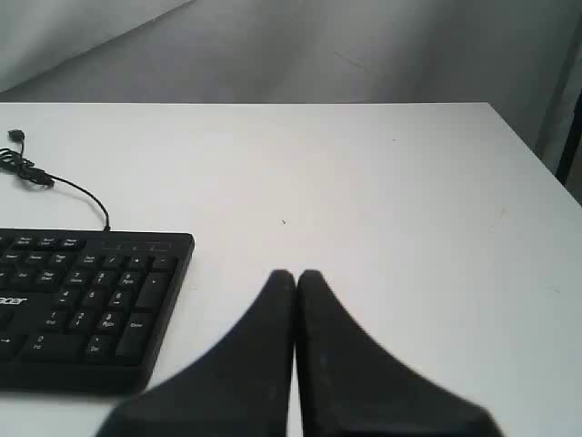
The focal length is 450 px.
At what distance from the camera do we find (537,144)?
0.951 meters

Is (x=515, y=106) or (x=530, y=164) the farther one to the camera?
(x=515, y=106)

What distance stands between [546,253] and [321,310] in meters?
0.378

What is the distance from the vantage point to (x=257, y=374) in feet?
0.217

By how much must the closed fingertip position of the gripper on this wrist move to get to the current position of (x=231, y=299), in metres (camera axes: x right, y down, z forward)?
(-0.048, 0.044, 0.231)

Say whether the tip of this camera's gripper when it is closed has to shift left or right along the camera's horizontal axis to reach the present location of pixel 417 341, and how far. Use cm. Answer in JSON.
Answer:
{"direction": "right", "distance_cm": 8.9}

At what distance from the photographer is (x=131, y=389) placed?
0.274m

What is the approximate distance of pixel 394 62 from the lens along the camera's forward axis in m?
0.863

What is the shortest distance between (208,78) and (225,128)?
1.085 ft

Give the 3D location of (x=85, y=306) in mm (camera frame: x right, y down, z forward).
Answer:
(-143, 74, 314)

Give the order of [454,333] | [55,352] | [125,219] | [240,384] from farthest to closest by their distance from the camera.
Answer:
1. [125,219]
2. [454,333]
3. [55,352]
4. [240,384]

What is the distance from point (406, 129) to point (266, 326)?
0.558 meters

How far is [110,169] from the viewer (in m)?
0.512

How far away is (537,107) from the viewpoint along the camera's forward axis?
0.896 metres

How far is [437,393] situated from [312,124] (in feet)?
1.876

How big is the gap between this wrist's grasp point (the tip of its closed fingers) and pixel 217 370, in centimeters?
5.4

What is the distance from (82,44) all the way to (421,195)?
0.715 metres

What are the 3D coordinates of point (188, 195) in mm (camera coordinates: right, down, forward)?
(-107, -5, 470)

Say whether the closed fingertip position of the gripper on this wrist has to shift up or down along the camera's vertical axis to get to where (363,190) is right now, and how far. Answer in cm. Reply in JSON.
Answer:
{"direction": "up", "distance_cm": 4.4}

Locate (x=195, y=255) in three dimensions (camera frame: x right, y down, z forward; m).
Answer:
(-0.083, 0.048, 0.393)

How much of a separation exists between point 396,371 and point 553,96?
3.261ft

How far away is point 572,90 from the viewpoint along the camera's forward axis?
0.882 metres

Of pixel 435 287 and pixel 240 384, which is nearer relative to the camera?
pixel 240 384

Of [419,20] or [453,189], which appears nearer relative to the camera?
[453,189]

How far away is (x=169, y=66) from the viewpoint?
34.64 inches

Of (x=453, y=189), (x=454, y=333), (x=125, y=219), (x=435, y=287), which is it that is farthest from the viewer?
(x=453, y=189)

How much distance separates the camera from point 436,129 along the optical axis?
0.606 metres
